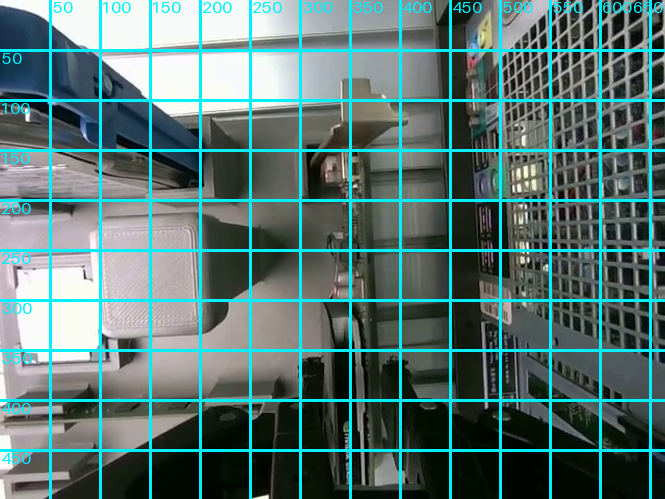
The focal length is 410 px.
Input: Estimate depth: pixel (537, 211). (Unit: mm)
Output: About 160 mm.
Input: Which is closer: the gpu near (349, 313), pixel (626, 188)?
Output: I'd say pixel (626, 188).
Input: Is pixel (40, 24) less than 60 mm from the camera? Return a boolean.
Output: false
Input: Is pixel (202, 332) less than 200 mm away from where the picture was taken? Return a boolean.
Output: true
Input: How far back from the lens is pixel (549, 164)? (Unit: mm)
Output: 147 mm from the camera.
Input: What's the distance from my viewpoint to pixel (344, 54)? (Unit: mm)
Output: Somewhere near 231 mm.
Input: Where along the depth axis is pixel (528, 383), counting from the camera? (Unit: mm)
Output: About 215 mm.
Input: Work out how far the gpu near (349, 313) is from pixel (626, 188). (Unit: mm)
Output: Somewhere around 100 mm.
